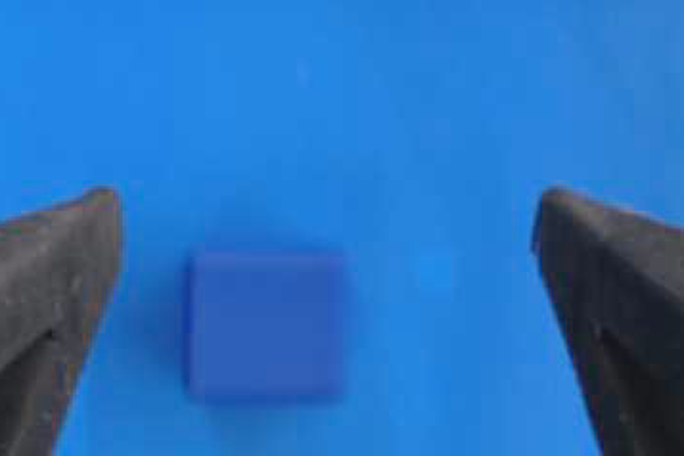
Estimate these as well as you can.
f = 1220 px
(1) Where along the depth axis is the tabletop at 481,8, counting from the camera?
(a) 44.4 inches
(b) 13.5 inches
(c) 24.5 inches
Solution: (b) 13.5 inches
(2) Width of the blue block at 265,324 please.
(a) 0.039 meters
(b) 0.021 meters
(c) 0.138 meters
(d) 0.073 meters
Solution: (a) 0.039 meters
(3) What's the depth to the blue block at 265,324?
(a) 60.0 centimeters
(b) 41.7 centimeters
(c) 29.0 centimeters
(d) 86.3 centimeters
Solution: (c) 29.0 centimeters
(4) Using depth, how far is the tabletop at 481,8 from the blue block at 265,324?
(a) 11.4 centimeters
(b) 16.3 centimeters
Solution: (a) 11.4 centimeters
